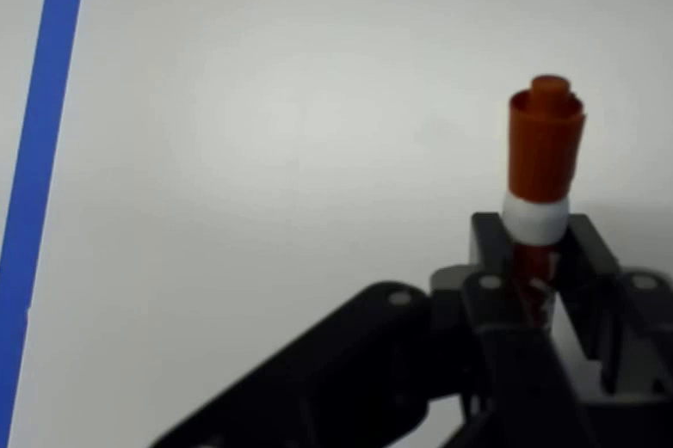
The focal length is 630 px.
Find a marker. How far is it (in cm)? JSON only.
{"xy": [545, 107], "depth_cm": 13.2}
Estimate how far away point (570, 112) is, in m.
0.135
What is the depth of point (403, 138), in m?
0.245
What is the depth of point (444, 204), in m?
0.236
